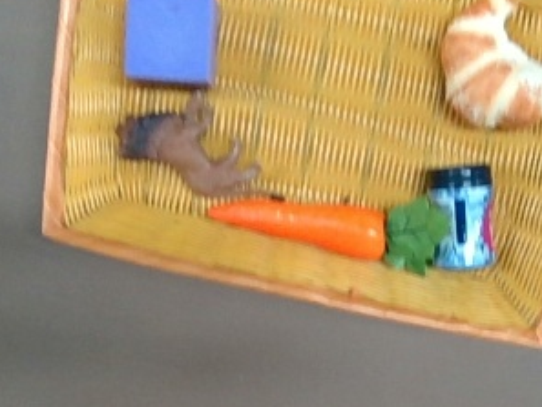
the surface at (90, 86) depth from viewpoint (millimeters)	544
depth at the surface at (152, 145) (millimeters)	557
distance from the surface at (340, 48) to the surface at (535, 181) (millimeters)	185
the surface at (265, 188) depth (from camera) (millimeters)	578
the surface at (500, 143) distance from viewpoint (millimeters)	562
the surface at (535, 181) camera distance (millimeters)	551
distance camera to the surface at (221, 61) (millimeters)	576
